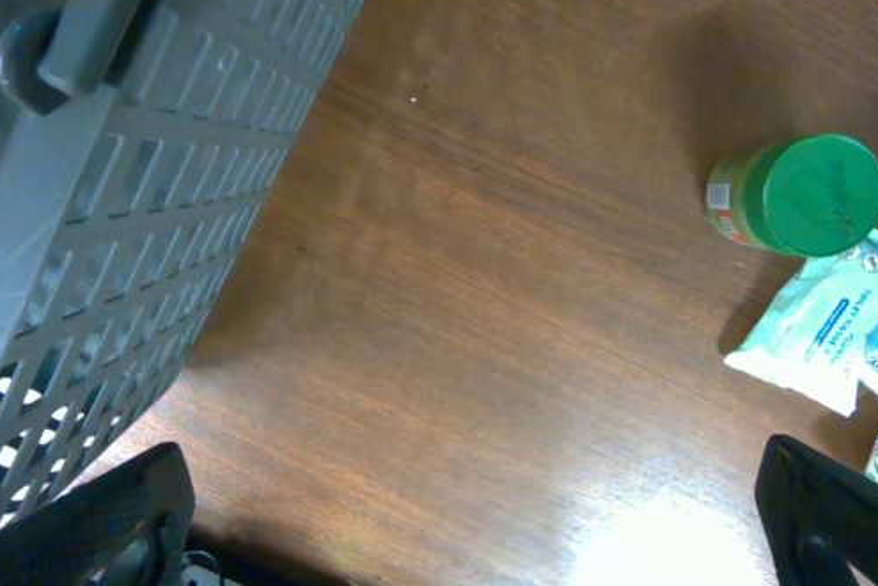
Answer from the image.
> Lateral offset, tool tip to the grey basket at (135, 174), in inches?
Left 4.1 in.
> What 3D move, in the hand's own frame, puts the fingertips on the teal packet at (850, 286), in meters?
Right 0.226 m / down 0.091 m / forward 0.238 m.
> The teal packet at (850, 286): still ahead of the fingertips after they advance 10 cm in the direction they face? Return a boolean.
True
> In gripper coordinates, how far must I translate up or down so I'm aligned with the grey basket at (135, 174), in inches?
Up 0.8 in.
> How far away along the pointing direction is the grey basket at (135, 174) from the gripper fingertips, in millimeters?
99 mm.
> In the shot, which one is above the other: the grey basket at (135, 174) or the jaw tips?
The grey basket at (135, 174).
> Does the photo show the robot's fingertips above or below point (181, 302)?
Below.
